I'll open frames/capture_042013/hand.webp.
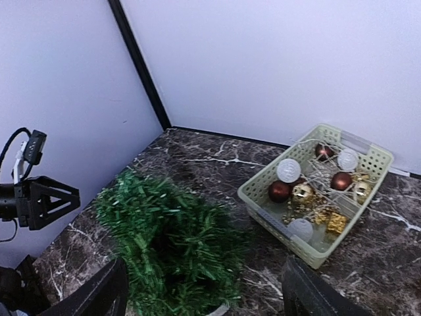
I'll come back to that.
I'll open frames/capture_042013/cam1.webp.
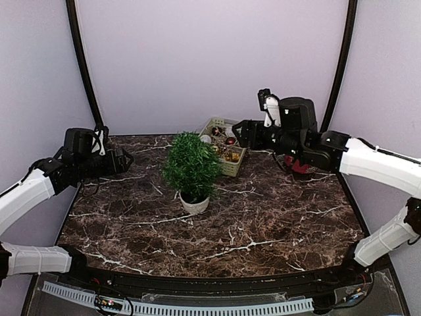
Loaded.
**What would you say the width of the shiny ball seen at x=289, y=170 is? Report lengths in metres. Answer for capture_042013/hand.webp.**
0.051

